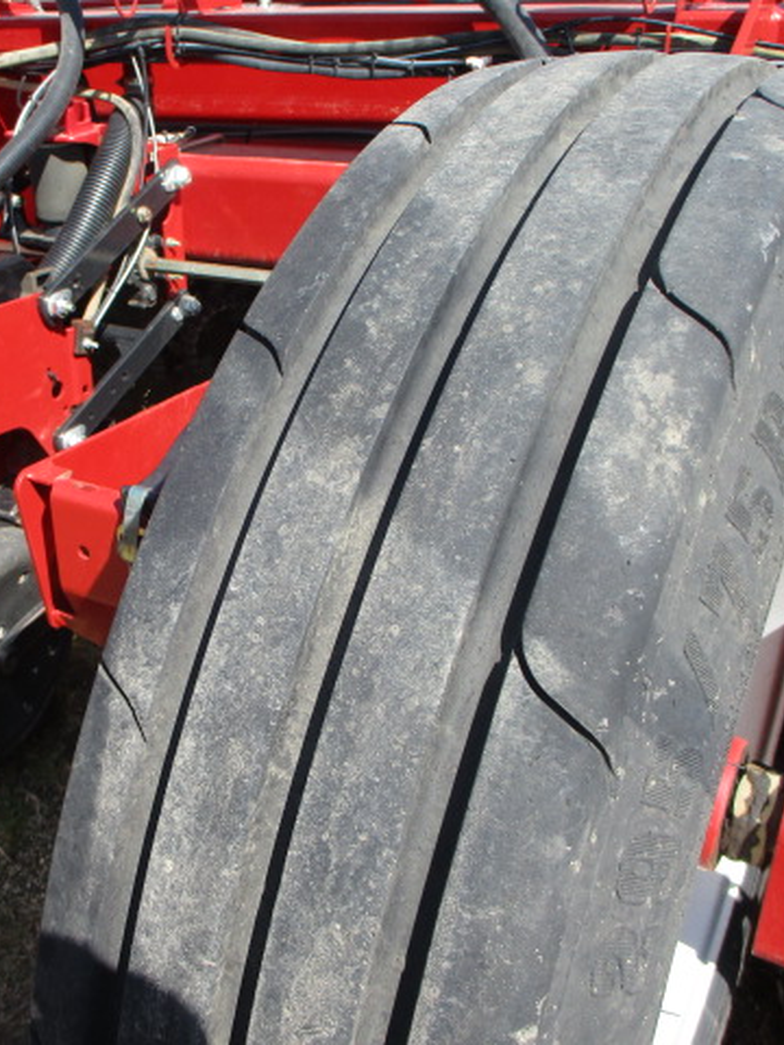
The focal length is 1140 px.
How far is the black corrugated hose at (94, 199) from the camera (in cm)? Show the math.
Endpoints: (126, 115), (46, 290)
True size ≈ 38.7 cm
Size in the image = √((126 - 46)² + (290 - 115)²) = 192 px
Depth = focal length · true size / size in the image = 1140 · 38.7 / 192 = 229.8 cm
